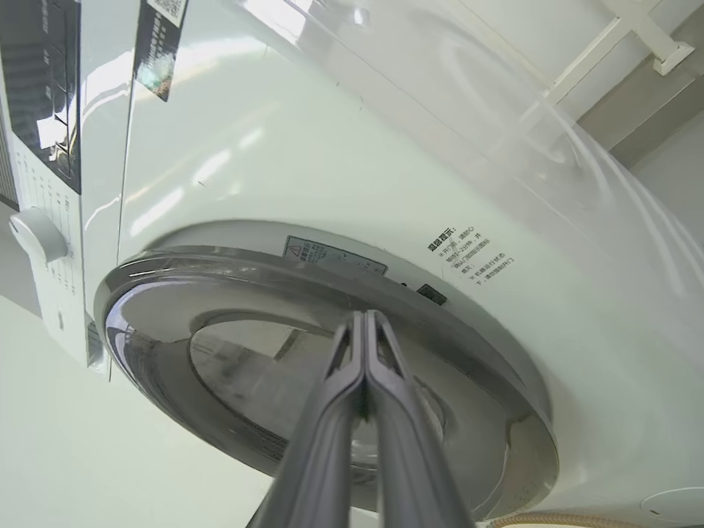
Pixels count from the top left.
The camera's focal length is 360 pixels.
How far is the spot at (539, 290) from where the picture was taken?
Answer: About 18.7cm from the camera.
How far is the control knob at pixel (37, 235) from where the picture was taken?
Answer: About 30.3cm from the camera.
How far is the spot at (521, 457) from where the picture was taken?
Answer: About 24.0cm from the camera.
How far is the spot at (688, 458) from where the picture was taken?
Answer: About 27.0cm from the camera.
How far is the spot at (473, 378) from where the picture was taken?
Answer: About 19.7cm from the camera.
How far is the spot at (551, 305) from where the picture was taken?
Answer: About 19.2cm from the camera.
